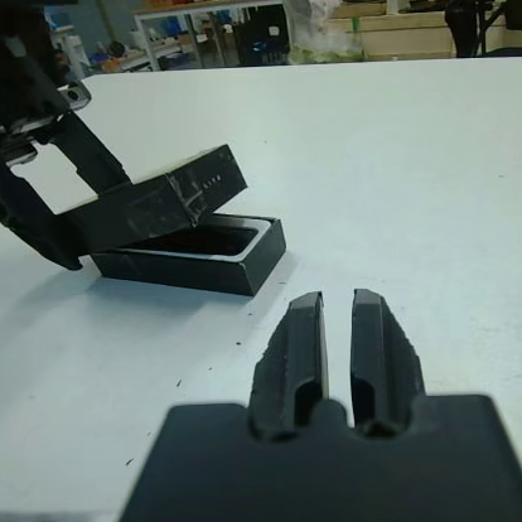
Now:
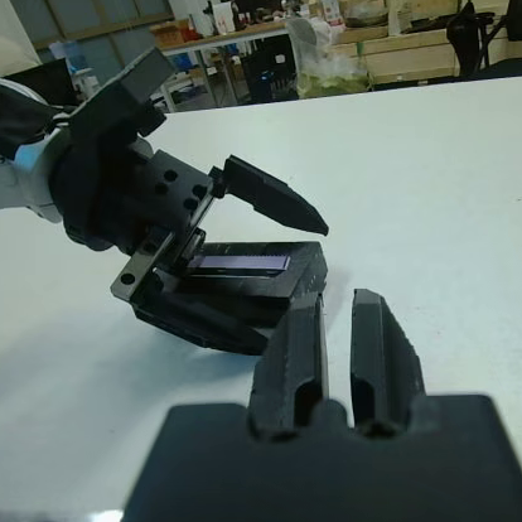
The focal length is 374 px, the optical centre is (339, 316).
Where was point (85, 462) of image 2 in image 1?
[0, 429]
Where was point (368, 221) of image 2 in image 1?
[342, 190]
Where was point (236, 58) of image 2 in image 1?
[228, 27]
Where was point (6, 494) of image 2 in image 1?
out of view
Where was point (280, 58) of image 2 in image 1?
[274, 30]
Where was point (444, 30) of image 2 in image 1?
[442, 13]
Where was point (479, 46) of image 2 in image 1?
[477, 31]
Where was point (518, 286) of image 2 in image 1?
[492, 264]
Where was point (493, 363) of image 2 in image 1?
[458, 341]
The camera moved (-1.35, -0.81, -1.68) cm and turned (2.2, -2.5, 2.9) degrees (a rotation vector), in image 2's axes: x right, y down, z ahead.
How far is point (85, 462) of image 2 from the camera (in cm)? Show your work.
In image 1: (0, 429)
Lens distortion: too large to triangulate
Depth ~ 17.7 cm
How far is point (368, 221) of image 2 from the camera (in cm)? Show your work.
In image 1: (342, 190)
Lens distortion: small
With the camera's turn undone = (342, 190) rotated by (-2.2, 2.5, -2.9) degrees = (352, 205)
Disparity in x = 352 - 368 = -16 px
Pixels from centre = 352 - 339 = 13 px
Depth = (focal length * move right - pixels from centre * move ahead) / disparity = (374 * (-1.35) - 13 * (-1.68)) / (-16) = (-504.9 - (-21.84)) / (-16) = -483.06 / (-16) = 30.2 cm
